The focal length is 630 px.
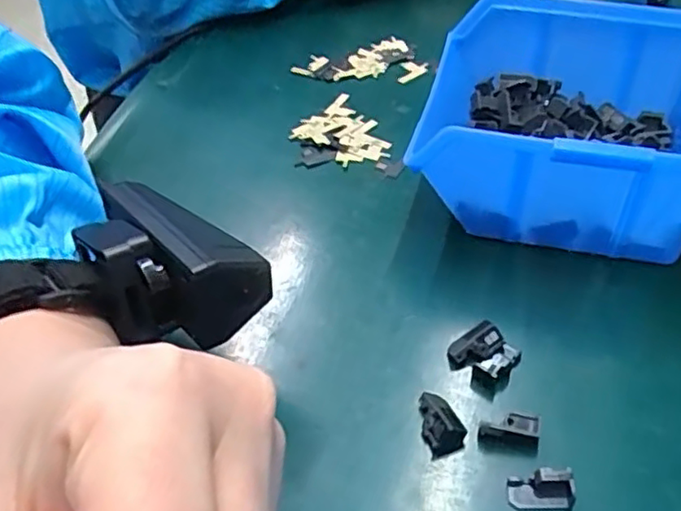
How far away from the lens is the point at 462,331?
0.258 metres

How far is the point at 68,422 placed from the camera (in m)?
0.118

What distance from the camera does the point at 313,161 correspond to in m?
0.346

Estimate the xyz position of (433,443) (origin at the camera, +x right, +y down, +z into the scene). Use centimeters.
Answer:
(3.4, 6.7, 22.2)

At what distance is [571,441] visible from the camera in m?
0.222

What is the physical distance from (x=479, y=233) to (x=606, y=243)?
0.057 m

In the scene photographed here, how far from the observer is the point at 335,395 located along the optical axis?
24.5 cm

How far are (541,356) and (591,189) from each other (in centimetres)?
7.1

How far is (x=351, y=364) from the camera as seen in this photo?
0.838ft

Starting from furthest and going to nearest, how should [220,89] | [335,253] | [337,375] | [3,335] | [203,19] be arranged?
[203,19], [220,89], [335,253], [337,375], [3,335]

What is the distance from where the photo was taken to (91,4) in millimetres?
598

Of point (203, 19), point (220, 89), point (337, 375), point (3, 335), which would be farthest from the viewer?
point (203, 19)

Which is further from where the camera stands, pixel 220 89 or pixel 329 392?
pixel 220 89

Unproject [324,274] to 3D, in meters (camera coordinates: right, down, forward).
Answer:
(-0.007, 0.009, 0.293)

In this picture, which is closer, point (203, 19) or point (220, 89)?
point (220, 89)

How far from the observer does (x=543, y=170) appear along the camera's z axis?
0.250 metres

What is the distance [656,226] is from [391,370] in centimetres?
12.7

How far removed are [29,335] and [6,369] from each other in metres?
0.011

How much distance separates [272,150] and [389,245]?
0.099 meters

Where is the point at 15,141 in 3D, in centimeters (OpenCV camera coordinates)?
(-12.6, -4.4, 26.2)

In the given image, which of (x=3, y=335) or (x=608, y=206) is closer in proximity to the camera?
(x=3, y=335)

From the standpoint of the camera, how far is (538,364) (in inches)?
9.75
